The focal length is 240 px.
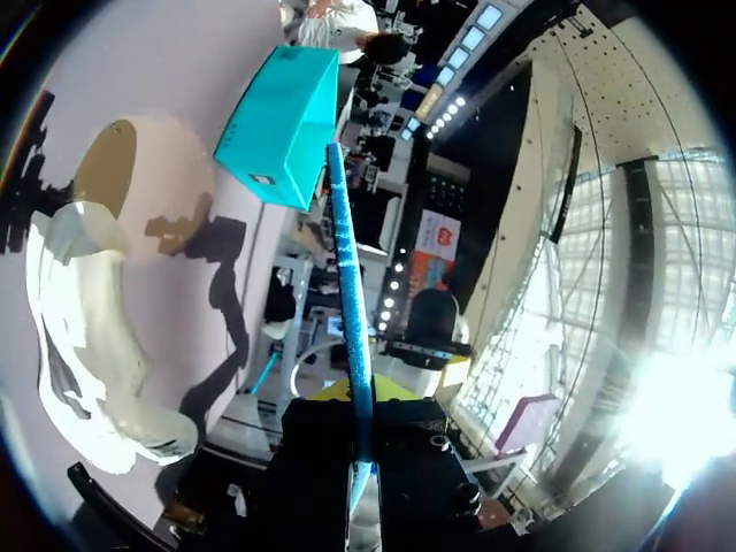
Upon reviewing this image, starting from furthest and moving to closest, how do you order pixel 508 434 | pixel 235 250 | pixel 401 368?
pixel 508 434
pixel 235 250
pixel 401 368

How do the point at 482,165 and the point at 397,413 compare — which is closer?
the point at 397,413

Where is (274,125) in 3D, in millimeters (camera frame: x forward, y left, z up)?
(326, 153, 261)

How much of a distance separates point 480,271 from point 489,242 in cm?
83.2

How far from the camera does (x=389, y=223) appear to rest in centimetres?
635.2

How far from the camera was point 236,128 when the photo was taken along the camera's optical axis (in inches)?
12.53

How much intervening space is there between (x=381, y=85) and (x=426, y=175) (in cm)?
271.5

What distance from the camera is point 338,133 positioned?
203.7 centimetres

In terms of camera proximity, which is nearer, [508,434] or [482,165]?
[508,434]

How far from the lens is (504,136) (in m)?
5.024

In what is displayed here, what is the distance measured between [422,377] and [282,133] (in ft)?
1.420

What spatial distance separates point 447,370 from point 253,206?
613 mm

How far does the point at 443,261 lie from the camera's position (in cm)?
635.2

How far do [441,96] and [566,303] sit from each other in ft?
18.982

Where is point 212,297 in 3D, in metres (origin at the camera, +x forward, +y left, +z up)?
(0.467, 0.343, -0.035)

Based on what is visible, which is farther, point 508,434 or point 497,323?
point 497,323

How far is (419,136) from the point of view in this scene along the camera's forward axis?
578.7cm

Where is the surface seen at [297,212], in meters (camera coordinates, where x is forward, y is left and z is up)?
(2.522, 0.749, 0.762)

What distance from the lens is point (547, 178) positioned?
4507mm

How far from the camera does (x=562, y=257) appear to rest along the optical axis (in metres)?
4.451

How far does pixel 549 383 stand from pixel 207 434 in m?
5.786

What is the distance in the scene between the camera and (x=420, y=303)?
32.7cm

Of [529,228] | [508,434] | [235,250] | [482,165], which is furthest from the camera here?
[482,165]
